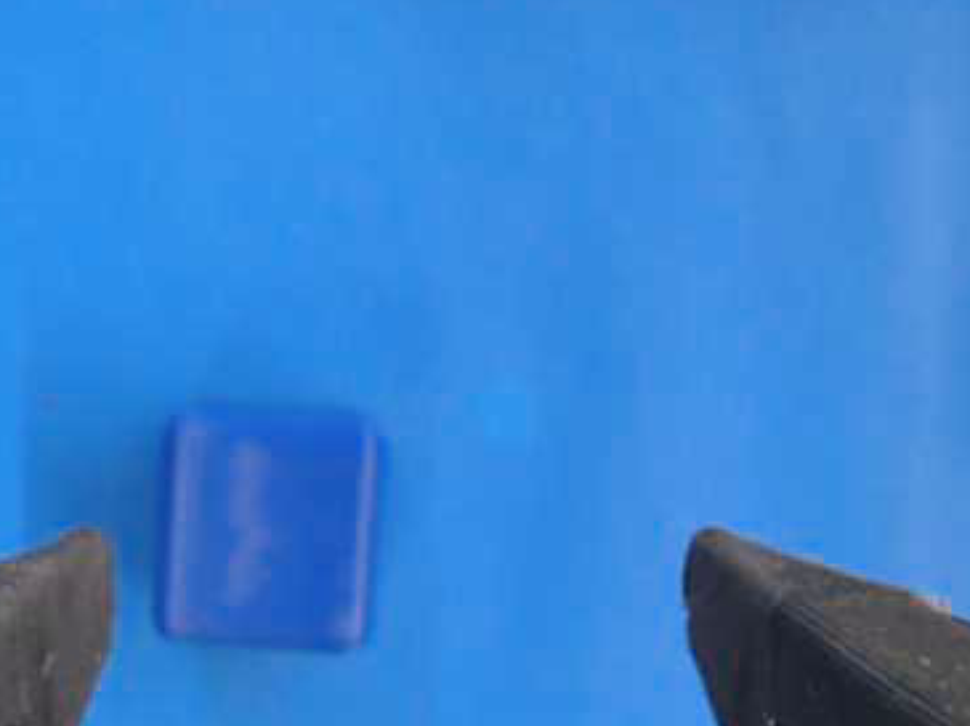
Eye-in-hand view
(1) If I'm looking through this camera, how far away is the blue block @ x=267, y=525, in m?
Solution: The blue block @ x=267, y=525 sits about 0.30m away.
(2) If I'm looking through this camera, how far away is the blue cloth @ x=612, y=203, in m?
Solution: The blue cloth @ x=612, y=203 sits about 0.33m away.
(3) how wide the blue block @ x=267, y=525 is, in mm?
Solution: 37mm
